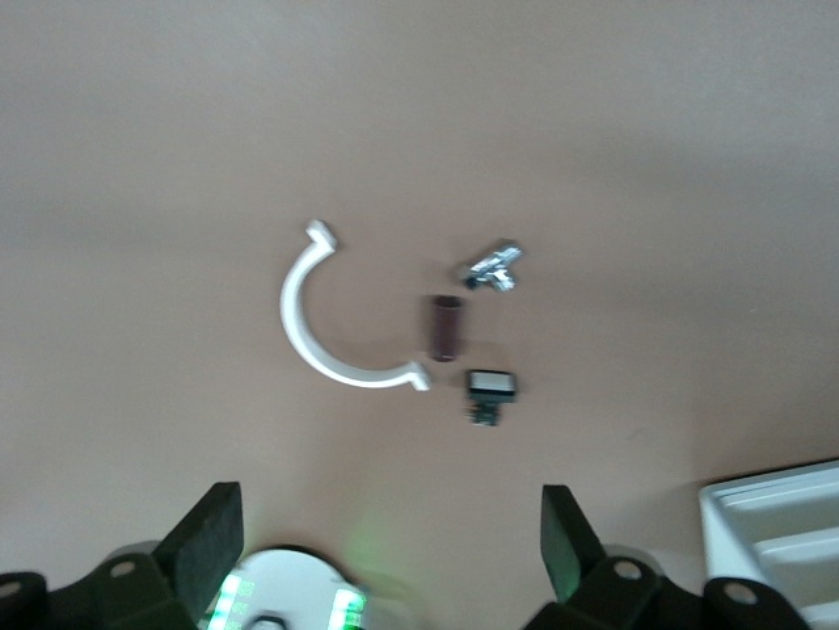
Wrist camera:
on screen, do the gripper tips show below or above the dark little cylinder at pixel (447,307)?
below

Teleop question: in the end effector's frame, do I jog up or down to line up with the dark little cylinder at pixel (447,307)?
up

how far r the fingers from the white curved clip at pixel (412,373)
~36.1 centimeters

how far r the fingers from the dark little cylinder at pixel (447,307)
~33.3 centimeters

